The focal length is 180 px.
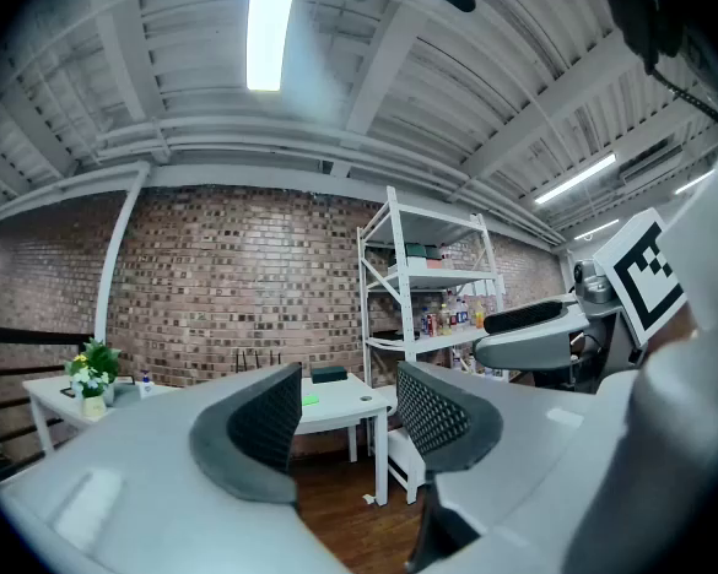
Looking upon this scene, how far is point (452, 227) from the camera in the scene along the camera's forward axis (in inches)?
55.36

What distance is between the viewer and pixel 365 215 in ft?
5.758

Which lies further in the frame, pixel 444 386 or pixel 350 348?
pixel 350 348

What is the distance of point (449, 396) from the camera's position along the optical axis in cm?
7.2

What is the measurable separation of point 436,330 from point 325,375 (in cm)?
78.6

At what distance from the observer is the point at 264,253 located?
1.330 m

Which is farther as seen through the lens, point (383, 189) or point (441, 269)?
point (383, 189)

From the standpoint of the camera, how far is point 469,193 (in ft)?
6.877

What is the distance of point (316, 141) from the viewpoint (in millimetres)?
1274

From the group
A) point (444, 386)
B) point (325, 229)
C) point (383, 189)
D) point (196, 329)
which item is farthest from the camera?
point (383, 189)

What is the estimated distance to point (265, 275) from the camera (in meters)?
1.305

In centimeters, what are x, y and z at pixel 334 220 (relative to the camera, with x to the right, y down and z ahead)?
(-22.3, -61.1, 161.6)

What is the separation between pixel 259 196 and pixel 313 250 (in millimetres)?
695

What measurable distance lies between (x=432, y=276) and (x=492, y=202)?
2.311 metres

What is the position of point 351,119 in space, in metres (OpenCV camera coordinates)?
(-0.049, -1.293, 1.118)

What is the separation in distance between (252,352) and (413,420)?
4.525 ft

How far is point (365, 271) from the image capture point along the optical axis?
155.0cm

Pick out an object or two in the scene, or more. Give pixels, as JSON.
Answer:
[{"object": "strip light", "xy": [270, 26]}, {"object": "exposed beamed ceiling", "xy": [478, 98]}]
